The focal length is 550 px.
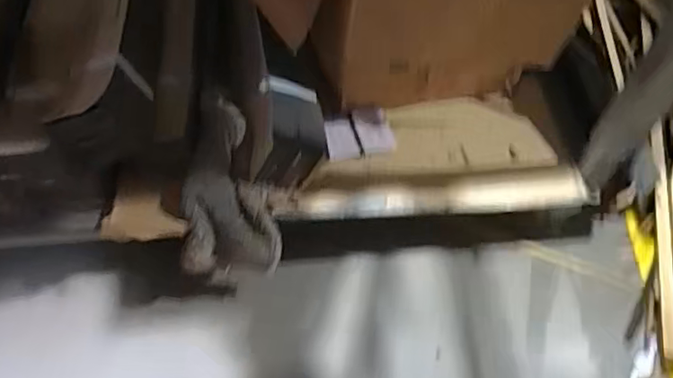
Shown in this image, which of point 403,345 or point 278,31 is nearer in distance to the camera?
point 278,31

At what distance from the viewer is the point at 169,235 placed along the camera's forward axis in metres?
0.735

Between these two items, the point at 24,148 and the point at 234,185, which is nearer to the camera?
the point at 24,148

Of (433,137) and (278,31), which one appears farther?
(433,137)

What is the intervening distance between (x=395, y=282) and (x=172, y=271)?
0.362 m

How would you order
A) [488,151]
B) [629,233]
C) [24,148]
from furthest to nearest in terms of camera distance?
[629,233] → [488,151] → [24,148]

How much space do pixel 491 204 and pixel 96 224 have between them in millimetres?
554

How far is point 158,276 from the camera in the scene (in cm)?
88.9

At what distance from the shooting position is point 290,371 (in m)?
0.849

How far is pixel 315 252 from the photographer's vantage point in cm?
91.2

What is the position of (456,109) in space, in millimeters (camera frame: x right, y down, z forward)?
(195, -128, 894)

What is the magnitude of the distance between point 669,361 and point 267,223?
598mm

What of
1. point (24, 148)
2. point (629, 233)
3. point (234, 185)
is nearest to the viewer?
point (24, 148)

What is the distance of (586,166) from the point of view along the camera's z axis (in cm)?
81.1

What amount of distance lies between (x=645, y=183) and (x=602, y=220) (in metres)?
0.182

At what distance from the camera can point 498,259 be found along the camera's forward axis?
0.887 meters

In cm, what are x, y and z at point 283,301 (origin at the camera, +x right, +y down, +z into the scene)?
(-8.5, 18.0, 88.8)

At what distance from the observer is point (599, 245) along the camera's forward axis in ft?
3.073

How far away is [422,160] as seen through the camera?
82.8cm

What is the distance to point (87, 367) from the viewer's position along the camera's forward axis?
836 millimetres

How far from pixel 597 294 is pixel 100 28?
2.745 ft

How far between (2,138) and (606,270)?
0.871 m

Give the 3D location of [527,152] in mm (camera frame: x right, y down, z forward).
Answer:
(296, -57, 855)
